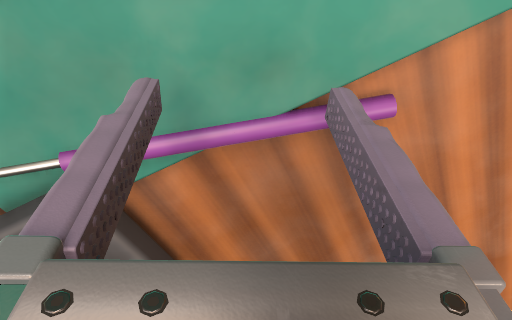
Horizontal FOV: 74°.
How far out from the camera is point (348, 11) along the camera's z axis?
18.7cm

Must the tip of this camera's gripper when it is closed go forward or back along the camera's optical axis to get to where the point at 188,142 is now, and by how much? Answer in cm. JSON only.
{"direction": "forward", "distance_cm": 5.2}

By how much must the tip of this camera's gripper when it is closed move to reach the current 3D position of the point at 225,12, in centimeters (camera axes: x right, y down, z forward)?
(-1.1, -4.9, 1.5)

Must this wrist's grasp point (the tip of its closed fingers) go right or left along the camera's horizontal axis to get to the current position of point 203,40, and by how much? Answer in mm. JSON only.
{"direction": "left", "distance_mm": 24}

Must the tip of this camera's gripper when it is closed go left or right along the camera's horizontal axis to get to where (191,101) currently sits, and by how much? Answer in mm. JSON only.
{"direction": "left", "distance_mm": 35}

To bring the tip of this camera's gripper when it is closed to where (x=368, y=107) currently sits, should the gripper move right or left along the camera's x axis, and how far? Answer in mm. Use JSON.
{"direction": "right", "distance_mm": 78}

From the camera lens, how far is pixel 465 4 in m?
0.19

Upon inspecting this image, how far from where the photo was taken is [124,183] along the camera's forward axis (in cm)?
10.8

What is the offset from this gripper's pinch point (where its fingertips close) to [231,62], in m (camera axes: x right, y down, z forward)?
(-0.009, -0.027, 0.031)

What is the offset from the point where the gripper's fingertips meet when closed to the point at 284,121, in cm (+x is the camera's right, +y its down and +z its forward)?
(2.3, 0.5, 5.3)

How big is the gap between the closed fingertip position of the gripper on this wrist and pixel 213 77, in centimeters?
4.5

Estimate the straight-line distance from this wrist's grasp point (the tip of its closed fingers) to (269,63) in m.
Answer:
0.04

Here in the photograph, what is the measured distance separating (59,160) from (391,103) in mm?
216

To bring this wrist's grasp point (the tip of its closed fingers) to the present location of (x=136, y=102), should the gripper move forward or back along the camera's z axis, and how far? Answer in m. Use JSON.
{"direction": "back", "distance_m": 0.030}

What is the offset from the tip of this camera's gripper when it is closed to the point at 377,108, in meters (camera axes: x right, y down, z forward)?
(0.084, -0.003, 0.054)

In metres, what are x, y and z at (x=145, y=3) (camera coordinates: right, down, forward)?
(-0.057, -0.080, 0.174)

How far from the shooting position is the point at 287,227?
0.964ft

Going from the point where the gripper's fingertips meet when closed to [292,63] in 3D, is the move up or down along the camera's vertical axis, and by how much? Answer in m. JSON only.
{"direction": "up", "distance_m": 0.027}
